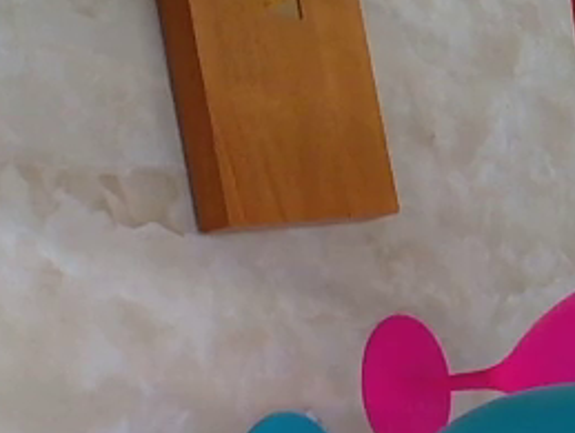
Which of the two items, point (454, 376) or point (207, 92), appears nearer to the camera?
point (207, 92)

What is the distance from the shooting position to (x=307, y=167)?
1.309 feet

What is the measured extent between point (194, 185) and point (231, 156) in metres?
0.02

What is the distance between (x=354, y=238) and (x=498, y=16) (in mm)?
240

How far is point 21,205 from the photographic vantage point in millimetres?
308

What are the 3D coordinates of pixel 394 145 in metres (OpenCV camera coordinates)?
(0.056, -0.037, 0.492)

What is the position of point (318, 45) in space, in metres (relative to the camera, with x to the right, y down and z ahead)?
(0.013, -0.079, 0.424)

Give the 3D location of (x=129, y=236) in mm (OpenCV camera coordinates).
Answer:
(-62, 8, 342)

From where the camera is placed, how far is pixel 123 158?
0.35 m

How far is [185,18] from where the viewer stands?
366mm

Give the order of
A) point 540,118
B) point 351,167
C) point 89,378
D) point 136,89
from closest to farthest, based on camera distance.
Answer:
1. point 89,378
2. point 136,89
3. point 351,167
4. point 540,118

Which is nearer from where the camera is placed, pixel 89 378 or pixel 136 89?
pixel 89 378

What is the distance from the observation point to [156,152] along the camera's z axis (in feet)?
1.19

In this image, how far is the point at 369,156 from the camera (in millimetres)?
435

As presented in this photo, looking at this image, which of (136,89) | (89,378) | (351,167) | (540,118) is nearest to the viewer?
(89,378)

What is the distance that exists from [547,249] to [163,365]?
341mm

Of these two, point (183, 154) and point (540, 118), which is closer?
point (183, 154)

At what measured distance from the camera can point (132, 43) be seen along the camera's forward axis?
0.36 m

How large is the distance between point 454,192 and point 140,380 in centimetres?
26.0

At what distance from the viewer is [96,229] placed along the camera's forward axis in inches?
13.02

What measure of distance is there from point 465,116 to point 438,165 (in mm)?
51

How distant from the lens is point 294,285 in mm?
408

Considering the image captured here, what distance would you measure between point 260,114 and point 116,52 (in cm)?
6.7
